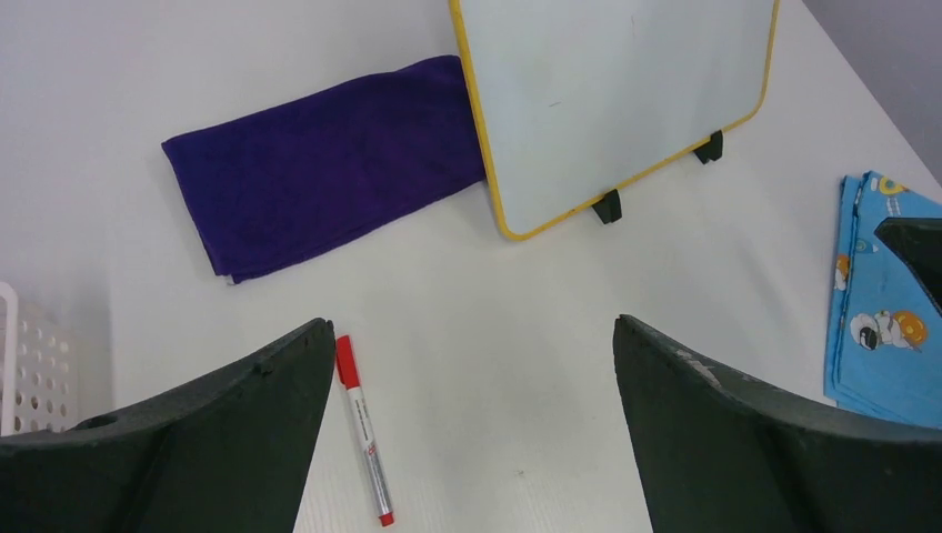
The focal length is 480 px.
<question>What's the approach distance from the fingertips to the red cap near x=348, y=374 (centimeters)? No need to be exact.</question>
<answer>9 cm.</answer>
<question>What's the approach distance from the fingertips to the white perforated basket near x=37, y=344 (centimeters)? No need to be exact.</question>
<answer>8 cm.</answer>
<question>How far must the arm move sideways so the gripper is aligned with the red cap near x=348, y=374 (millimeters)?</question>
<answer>Left by 98 mm.</answer>
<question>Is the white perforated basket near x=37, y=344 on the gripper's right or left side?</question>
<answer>Left.</answer>
